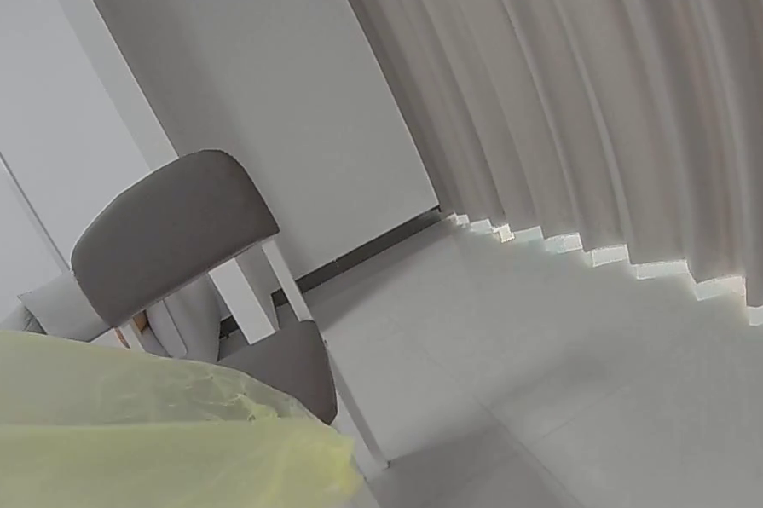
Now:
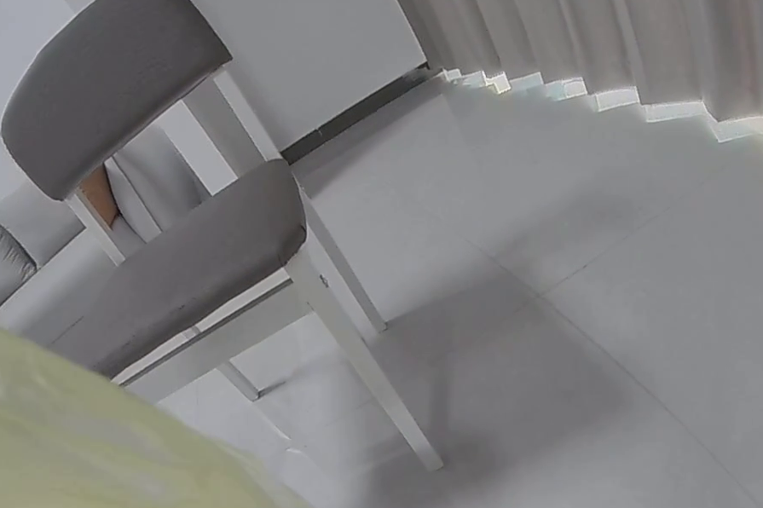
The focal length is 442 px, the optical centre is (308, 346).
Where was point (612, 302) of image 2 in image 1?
[589, 456]
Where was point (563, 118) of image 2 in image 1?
[559, 272]
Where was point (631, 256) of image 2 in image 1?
[609, 413]
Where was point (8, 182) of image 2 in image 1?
[43, 274]
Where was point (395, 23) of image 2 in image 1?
[412, 166]
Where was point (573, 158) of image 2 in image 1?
[565, 314]
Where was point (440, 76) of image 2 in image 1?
[450, 219]
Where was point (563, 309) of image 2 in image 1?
[545, 461]
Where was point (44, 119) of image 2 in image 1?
[111, 258]
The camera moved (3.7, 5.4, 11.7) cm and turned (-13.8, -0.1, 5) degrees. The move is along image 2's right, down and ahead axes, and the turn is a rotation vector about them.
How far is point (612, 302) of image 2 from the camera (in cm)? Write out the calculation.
In image 1: (589, 456)
Lens distortion: too large to triangulate
Estimated depth ≈ 65.3 cm
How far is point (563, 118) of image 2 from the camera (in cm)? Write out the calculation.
In image 1: (559, 272)
Lens distortion: too large to triangulate
Estimated depth ≈ 113.7 cm
